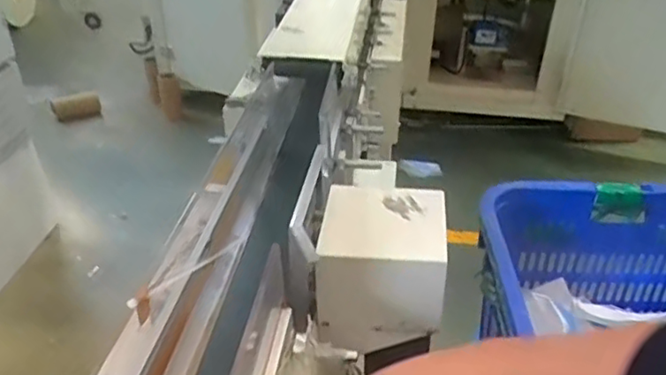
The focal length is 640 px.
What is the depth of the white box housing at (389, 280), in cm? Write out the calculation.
Opposite edges: (370, 188), (370, 353)
Real size ≈ 21.3 cm
Size in the image = 353 − 188 = 165 px
Depth = focal length × real size ÷ size in the image = 640 × 21.3 ÷ 165 = 82.6 cm
